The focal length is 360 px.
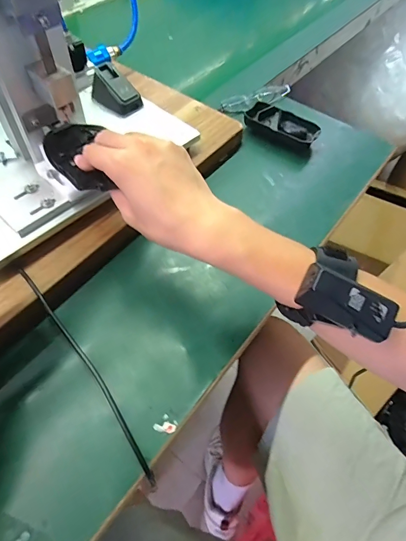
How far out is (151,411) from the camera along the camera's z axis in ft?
1.077

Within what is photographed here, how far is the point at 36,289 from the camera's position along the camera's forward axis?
0.357 meters

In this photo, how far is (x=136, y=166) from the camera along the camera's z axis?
0.975 feet

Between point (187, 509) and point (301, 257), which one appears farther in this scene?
point (187, 509)

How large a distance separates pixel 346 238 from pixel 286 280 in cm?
106.1

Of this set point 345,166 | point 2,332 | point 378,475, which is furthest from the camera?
point 345,166

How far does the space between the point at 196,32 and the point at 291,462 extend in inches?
48.06

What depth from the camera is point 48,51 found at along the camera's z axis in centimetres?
31.2

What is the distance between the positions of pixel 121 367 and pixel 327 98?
1.159 m

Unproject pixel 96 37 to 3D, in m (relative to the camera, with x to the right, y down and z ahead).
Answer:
(-0.241, -0.529, 0.821)

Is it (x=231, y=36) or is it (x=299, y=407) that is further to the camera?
(x=231, y=36)

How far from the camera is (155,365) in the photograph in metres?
0.346

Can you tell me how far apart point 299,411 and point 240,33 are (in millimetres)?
1113

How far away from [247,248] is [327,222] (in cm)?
22.2

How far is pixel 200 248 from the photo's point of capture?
29.7 cm

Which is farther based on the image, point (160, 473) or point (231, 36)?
point (231, 36)

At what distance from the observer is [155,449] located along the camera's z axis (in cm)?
31.3

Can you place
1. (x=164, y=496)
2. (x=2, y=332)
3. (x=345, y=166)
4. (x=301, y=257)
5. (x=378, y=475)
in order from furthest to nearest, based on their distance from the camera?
(x=164, y=496) → (x=345, y=166) → (x=378, y=475) → (x=2, y=332) → (x=301, y=257)

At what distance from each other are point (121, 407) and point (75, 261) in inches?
6.16

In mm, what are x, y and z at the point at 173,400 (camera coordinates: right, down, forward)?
(-28, 120, 334)

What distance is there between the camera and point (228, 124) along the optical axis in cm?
52.3

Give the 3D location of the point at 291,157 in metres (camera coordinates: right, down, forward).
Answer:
(0.130, -0.166, 0.532)

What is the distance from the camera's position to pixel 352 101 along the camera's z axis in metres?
1.101
